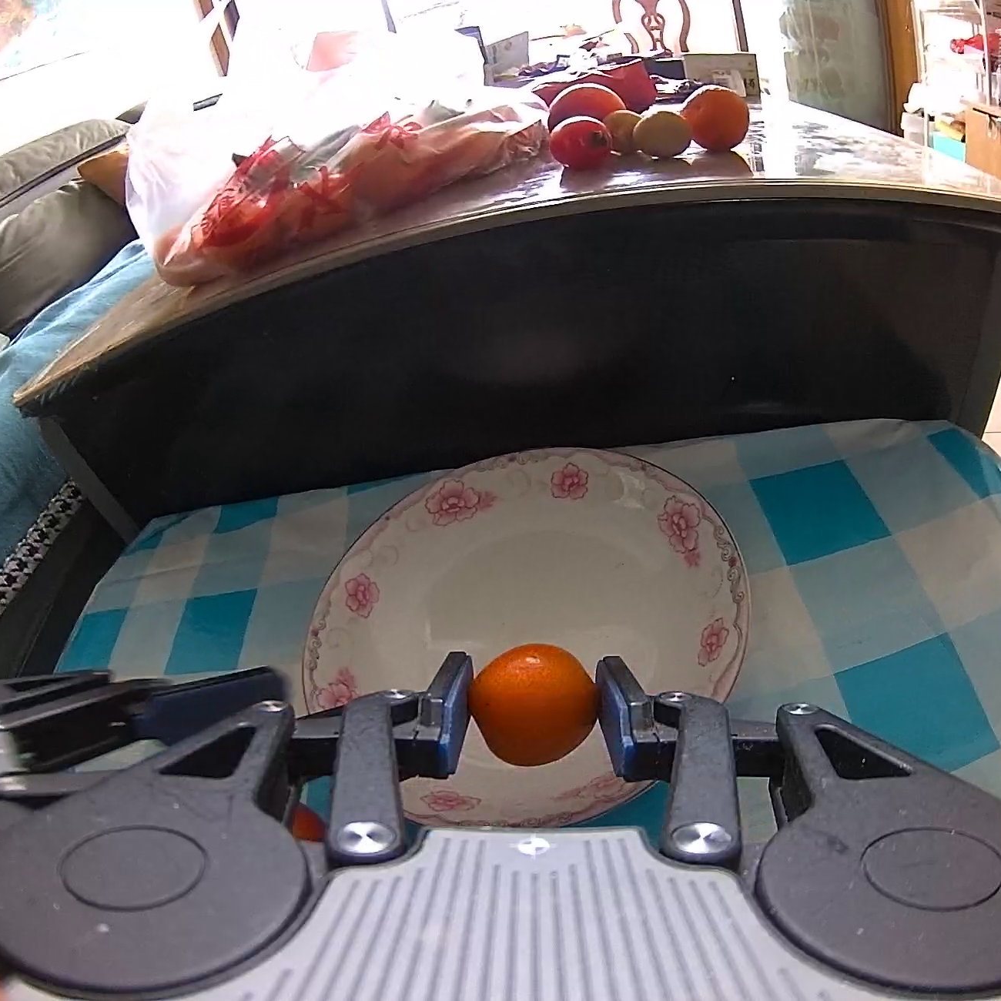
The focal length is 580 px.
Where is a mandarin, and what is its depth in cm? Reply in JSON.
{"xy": [533, 704], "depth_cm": 12.1}
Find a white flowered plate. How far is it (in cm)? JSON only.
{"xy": [593, 554], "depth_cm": 25.6}
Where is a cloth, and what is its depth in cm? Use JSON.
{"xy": [905, 599], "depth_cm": 20.4}
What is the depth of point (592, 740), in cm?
19.8
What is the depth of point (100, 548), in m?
0.41
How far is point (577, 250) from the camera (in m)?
0.22
